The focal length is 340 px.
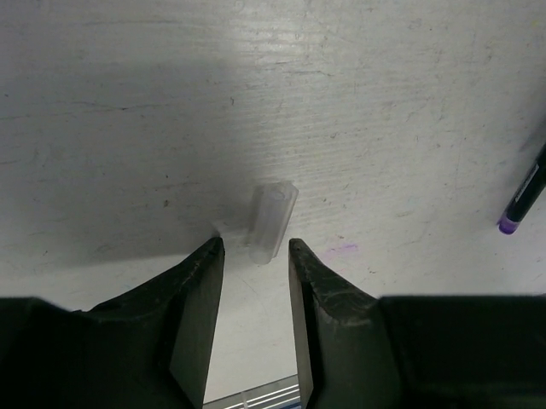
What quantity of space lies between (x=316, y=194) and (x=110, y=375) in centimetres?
11.1

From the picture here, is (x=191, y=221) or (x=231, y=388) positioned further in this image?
(x=231, y=388)

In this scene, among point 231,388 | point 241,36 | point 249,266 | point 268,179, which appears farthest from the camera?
point 231,388

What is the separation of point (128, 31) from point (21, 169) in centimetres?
5.3

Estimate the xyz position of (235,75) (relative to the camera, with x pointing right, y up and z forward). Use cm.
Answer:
(-0.9, 4.0, 10.0)

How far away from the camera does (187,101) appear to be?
10.1 centimetres

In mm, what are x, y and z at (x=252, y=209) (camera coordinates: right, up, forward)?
(-6, -1, 142)

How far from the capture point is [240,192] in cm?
13.3

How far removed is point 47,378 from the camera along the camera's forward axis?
0.130 ft

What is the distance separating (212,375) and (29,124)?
0.225 m

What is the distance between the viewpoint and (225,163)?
121 mm

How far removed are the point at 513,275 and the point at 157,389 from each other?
0.358 metres

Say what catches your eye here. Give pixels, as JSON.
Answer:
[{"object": "short clear plastic cap", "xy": [271, 223]}]

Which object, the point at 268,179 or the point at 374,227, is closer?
the point at 268,179

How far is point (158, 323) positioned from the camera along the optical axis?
68 millimetres

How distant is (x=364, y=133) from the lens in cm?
13.2

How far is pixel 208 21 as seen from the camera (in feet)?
0.287

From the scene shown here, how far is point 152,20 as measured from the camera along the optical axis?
0.083 metres
